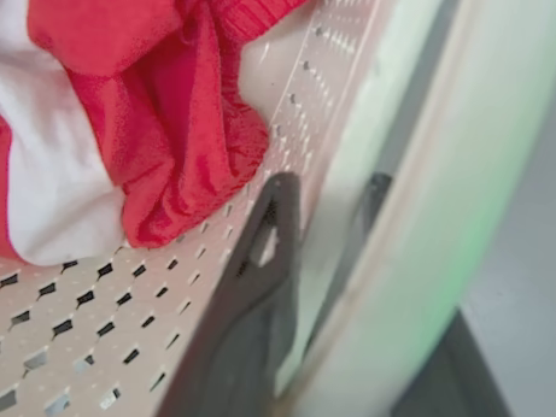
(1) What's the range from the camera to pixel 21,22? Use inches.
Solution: 6.8
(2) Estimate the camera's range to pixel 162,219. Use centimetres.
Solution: 19.5
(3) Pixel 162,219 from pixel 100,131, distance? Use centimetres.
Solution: 3.4
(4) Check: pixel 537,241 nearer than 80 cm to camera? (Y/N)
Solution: Y
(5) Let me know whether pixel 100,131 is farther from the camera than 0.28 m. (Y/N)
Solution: N
